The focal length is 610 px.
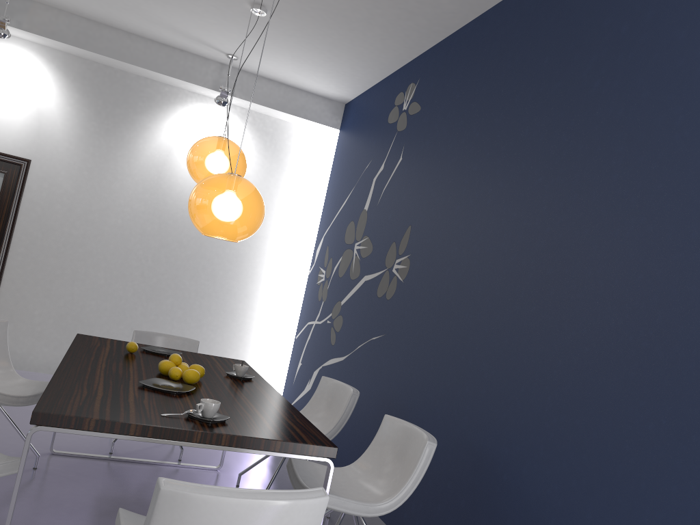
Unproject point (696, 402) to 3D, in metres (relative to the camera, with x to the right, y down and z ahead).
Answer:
(1.20, 0.48, 2.09)

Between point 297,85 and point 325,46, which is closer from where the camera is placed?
point 325,46

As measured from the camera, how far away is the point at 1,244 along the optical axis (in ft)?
19.6

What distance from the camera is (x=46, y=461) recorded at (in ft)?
12.4

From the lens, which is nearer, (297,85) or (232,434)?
(232,434)

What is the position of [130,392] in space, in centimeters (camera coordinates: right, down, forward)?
(-95, 56, 263)

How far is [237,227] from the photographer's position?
2.75 m

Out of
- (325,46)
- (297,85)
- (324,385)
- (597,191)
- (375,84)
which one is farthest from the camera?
(297,85)

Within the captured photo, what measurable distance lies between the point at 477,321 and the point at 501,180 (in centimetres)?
83

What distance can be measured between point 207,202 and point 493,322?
5.41 ft

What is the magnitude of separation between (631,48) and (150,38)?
4.83m

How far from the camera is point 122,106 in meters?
6.30

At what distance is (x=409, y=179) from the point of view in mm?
4742

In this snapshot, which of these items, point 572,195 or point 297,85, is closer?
point 572,195

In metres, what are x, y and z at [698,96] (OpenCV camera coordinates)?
(1.36, -0.65, 2.36)

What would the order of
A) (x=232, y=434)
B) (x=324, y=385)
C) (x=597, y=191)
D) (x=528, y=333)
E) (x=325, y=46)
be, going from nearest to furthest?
(x=232, y=434) < (x=597, y=191) < (x=528, y=333) < (x=324, y=385) < (x=325, y=46)

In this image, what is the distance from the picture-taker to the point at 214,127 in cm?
663

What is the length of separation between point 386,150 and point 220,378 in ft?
8.95

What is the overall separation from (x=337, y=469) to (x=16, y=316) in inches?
170

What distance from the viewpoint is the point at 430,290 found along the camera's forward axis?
4038mm

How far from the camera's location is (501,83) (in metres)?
3.77

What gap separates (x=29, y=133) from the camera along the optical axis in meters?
6.01

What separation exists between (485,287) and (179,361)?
5.67 ft
